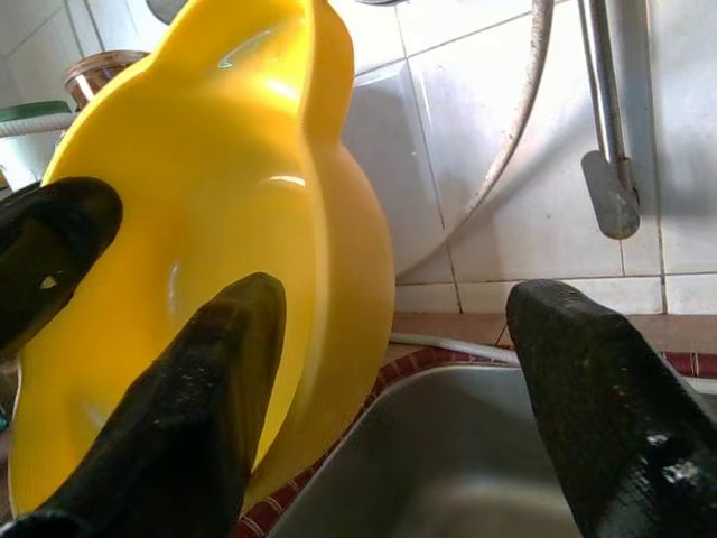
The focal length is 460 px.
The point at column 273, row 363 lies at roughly 93 mm from the camera.
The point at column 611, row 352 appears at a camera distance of 65 mm.
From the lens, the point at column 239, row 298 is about 86 mm away.
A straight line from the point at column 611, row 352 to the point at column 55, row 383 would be 155 mm long.
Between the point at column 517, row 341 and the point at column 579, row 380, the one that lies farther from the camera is the point at column 517, row 341.
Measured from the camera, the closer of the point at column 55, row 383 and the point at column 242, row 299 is the point at column 242, row 299.
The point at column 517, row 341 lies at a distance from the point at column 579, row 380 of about 28 mm.
